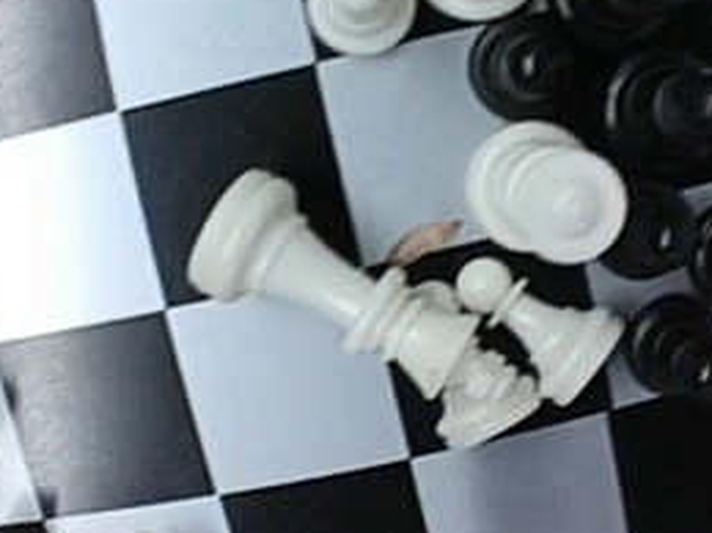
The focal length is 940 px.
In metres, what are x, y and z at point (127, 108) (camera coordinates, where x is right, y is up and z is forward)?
(-0.035, 0.024, 0.140)

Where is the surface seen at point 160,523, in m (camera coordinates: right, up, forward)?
(-0.032, -0.043, 0.151)

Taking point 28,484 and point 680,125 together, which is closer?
point 680,125

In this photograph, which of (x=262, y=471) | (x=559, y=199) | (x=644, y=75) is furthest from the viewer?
(x=262, y=471)

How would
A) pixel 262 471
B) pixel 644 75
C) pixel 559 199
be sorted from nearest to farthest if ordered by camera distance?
1. pixel 559 199
2. pixel 644 75
3. pixel 262 471

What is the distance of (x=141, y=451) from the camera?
14.9 centimetres

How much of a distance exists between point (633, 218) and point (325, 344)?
0.050 m

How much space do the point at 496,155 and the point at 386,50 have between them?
0.076 feet

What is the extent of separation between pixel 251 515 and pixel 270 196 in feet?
0.182

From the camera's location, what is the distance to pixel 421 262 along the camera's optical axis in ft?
0.465

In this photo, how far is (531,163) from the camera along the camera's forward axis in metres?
0.111

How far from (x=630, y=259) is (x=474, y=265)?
0.023 m

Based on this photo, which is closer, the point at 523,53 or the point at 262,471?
the point at 523,53

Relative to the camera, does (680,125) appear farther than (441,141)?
No

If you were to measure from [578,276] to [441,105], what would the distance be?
0.033m

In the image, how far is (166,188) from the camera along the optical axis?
0.466ft

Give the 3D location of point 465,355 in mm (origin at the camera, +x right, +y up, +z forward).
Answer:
(15, -12, 125)

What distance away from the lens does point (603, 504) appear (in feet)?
0.481

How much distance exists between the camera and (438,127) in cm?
13.9

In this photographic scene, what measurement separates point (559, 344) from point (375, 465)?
3.7 centimetres

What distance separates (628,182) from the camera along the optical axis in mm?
134

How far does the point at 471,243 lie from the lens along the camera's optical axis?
141 millimetres

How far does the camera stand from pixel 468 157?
5.47 inches
